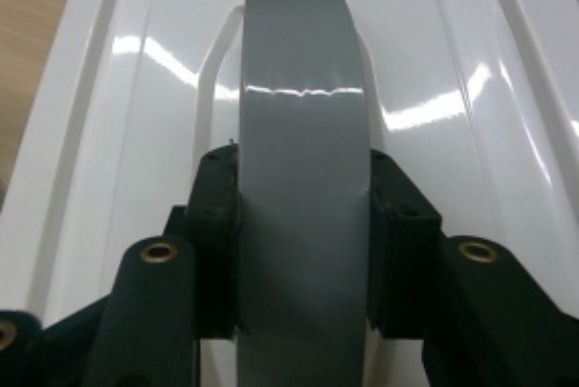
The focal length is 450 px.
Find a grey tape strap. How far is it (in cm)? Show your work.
Location: (297, 304)
Edges: (241, 191), (368, 193)
Apparent size = √((368 - 241)² + (193 - 191)²) = 127 px
Actual size ≈ 2.3 cm
Distance from the camera = focal length · actual size / apparent size = 450 · 2.3 / 127 = 8.1 cm
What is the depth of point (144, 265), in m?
0.066
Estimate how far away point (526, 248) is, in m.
0.093
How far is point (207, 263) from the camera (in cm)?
7.3
